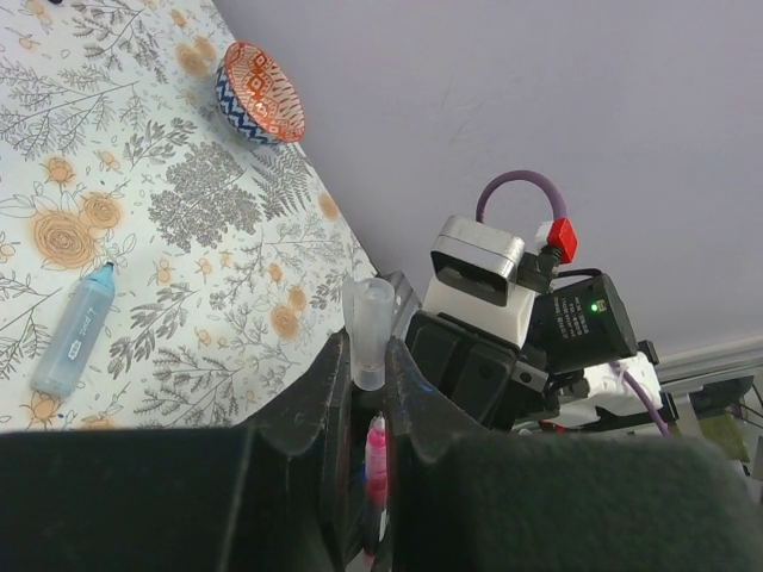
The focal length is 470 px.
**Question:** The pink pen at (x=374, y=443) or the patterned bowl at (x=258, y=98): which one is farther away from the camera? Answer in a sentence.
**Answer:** Of the pink pen at (x=374, y=443) and the patterned bowl at (x=258, y=98), the more distant from the viewpoint is the patterned bowl.

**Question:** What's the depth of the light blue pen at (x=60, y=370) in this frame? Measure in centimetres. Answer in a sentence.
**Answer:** From the viewpoint of this photo, the light blue pen at (x=60, y=370) is 28.6 cm away.

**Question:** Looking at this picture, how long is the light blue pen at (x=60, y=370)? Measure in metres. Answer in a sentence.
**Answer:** Judging from the image, the light blue pen at (x=60, y=370) is about 0.102 m long.

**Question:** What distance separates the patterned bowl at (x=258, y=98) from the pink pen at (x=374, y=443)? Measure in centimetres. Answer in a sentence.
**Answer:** The distance from the patterned bowl at (x=258, y=98) to the pink pen at (x=374, y=443) is 49.6 cm.

